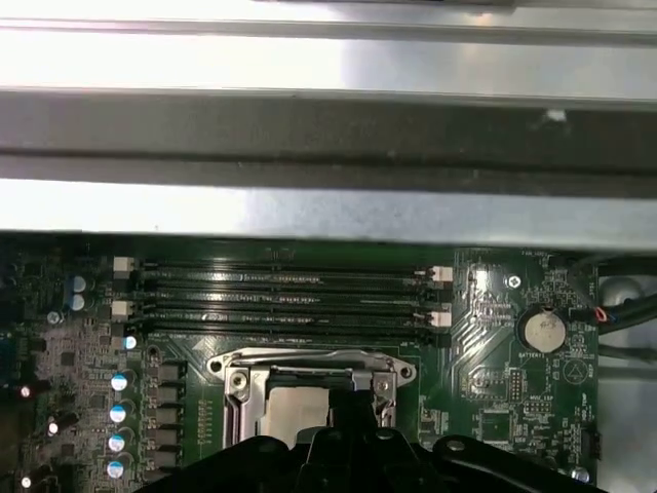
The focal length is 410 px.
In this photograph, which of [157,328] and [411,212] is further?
[157,328]

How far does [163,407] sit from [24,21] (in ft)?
0.756

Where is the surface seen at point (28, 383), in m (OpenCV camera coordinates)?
(-0.143, 0.064, 0.194)

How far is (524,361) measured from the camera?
20.1cm

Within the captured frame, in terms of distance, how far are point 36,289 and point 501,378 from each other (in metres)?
0.236

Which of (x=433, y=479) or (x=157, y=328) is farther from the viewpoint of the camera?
(x=157, y=328)

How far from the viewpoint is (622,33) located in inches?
9.10

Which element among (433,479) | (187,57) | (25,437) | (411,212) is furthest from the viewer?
(187,57)

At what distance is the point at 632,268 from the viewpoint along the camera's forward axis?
216 millimetres

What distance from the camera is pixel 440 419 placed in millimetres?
200

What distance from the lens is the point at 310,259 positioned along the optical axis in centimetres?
20.1

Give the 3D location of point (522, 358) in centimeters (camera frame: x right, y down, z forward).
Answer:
(9.7, 5.4, 20.1)

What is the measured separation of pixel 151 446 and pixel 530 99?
27.6 centimetres

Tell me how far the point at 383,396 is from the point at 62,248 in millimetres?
175

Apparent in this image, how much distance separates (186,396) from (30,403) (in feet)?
0.248

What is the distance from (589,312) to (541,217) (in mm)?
172

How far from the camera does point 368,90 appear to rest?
23.3 cm

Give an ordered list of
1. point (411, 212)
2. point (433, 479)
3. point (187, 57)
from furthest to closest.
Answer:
1. point (187, 57)
2. point (433, 479)
3. point (411, 212)

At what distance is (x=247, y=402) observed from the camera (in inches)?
7.66

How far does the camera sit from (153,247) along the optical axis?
0.198m

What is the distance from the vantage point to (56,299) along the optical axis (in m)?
0.202

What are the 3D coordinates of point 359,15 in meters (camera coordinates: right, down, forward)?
(0.019, -0.135, 0.232)

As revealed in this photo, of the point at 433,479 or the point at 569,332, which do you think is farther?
the point at 569,332
